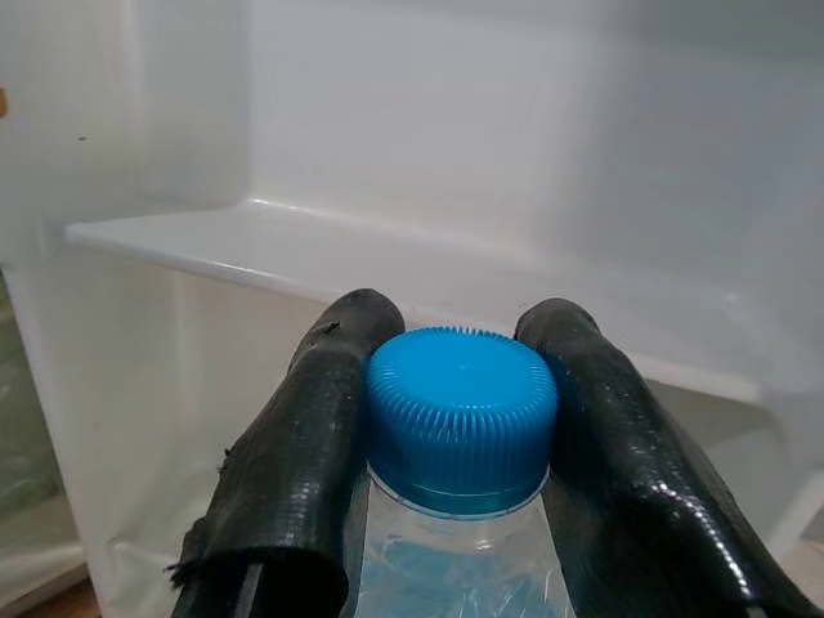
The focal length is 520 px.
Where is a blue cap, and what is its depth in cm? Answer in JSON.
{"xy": [461, 399], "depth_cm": 7.0}
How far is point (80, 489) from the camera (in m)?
0.31
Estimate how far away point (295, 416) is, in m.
0.06
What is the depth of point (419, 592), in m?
0.08
